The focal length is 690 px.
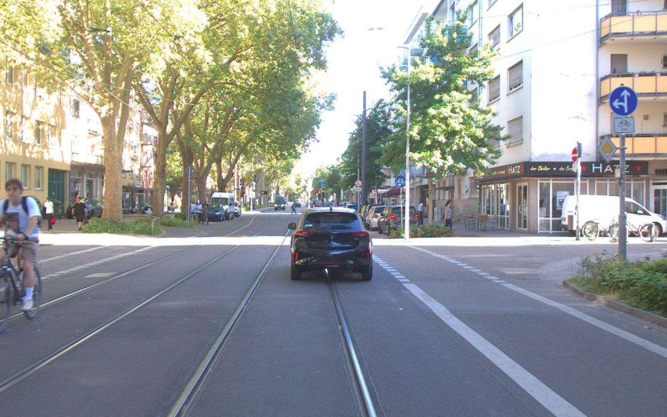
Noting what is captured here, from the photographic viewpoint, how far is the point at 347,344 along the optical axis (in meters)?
7.70

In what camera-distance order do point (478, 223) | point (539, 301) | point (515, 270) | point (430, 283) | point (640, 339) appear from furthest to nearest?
1. point (478, 223)
2. point (515, 270)
3. point (430, 283)
4. point (539, 301)
5. point (640, 339)

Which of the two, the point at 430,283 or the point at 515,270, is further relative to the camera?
the point at 515,270

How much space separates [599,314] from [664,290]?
3.20 ft

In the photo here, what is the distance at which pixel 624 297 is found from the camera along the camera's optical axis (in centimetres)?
1125

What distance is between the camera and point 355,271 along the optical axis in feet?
45.0

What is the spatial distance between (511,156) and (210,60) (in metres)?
16.7

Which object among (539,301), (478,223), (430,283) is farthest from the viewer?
(478,223)

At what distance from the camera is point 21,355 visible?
700cm

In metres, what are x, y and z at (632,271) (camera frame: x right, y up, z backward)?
(5.07, -1.02, -11.65)

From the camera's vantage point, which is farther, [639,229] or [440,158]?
[440,158]

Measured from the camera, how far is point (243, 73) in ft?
161

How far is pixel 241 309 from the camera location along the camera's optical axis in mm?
10017

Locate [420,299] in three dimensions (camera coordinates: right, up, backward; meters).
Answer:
(1.46, -1.45, -11.47)

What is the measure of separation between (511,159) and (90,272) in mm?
26457

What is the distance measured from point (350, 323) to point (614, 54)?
97.9 ft

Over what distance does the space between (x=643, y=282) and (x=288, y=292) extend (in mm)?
5764

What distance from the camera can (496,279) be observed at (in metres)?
14.5

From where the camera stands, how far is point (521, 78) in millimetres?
35715

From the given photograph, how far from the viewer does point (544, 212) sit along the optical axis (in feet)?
114

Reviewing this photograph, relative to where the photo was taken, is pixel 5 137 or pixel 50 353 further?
pixel 5 137

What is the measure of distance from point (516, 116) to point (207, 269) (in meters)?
24.2

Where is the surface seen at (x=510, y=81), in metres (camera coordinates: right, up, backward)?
(9.70, 6.60, -37.50)
